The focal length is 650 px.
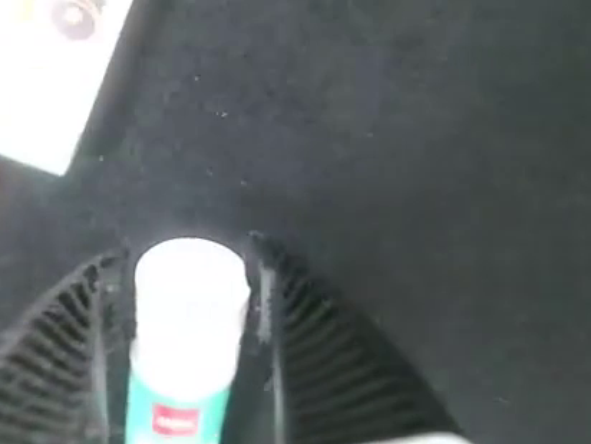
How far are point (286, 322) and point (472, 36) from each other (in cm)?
7.7

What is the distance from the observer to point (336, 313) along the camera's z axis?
11.1cm

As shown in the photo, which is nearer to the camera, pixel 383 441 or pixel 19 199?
pixel 383 441

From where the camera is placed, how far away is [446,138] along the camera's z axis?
0.149m

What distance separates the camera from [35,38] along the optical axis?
0.365ft

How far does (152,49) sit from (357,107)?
0.046 meters

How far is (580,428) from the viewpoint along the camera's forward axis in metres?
0.183

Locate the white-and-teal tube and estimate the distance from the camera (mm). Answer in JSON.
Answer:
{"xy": [171, 401], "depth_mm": 127}

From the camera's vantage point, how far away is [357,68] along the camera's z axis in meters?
0.140

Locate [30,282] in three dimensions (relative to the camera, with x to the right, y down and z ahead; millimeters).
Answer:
(-58, 13, 139)

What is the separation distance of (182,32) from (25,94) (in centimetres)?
3.4

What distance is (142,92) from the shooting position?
0.132m

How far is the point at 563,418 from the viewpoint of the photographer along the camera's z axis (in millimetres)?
181

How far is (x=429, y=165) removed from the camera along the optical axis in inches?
5.92

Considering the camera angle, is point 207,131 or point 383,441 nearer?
point 383,441

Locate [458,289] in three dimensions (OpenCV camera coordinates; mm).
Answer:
(39, 16, 162)
